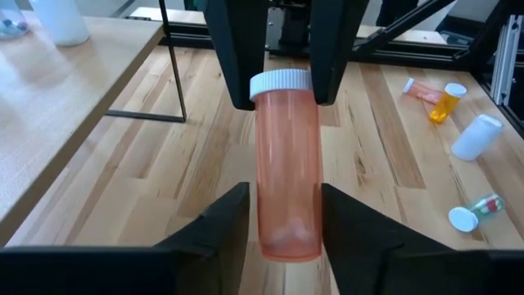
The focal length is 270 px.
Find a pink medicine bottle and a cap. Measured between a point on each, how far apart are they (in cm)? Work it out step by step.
Pink medicine bottle: at (282, 97), depth ≈ 9.3 cm
Cap: at (291, 79), depth ≈ 9.3 cm
Difference across the image ≈ 0.7 cm
Depth difference = 9.3 − 9.3 = 0.0 cm
Total distance = √(difference across the image² + depth difference²) = √(0.7² + 0.0²) = 0.7 cm
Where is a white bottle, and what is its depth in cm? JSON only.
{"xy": [479, 135], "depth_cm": 34.9}
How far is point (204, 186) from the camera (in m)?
0.330
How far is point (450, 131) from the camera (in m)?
0.416
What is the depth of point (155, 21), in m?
0.301
